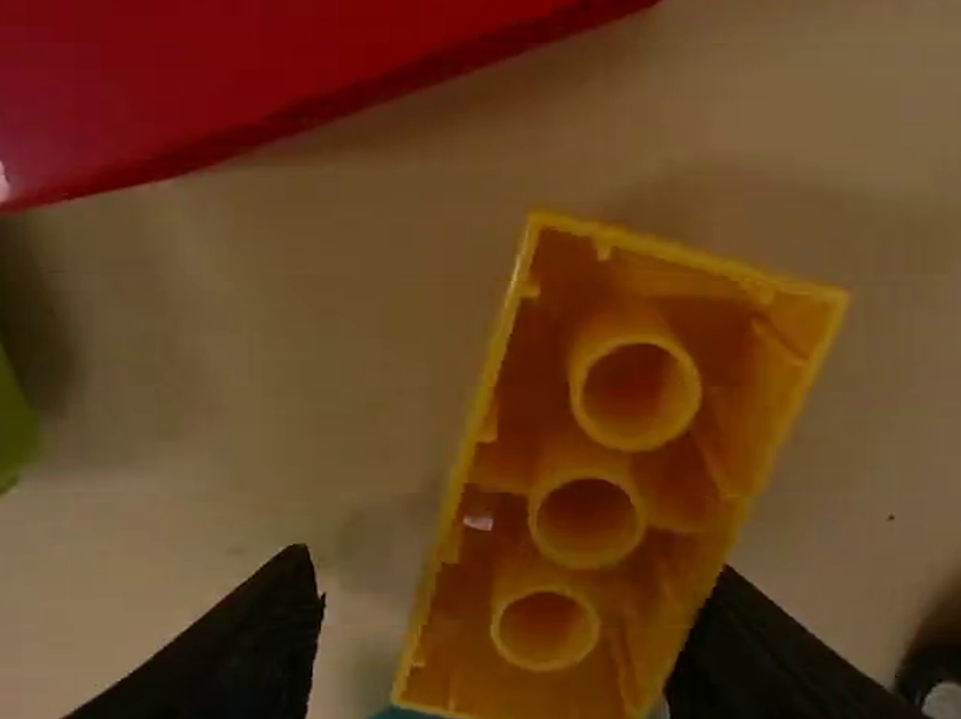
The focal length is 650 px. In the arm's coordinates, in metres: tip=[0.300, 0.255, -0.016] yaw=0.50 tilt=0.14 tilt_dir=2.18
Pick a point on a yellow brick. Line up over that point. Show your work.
Yellow brick: pixel (589, 524)
Going straight down, the gripper lands at: (488, 574)
Gap right in the picture ≈ 0.013 m
Gap up in the picture ≈ 0.017 m
Picture right, in the arm's axes = (cos(yaw), sin(yaw)) = (cos(0.50), sin(0.50)) = (0.878, 0.479)
Picture up, in the arm's axes = (-sin(yaw), cos(yaw)) = (-0.479, 0.878)
Move = gap right × picture right + gap up × picture up = 0.013 × (0.878, 0.479) + 0.017 × (-0.479, 0.878) = (0.003, 0.021) m
Goal = tip + move = (0.300, 0.255) + (0.003, 0.021) = (0.303, 0.276) m
Distance to move = √(0.003² + 0.021²) = 0.021 m
Lined up before the move (within 0.02 m)? 0.021 ≥ 0.02, so no
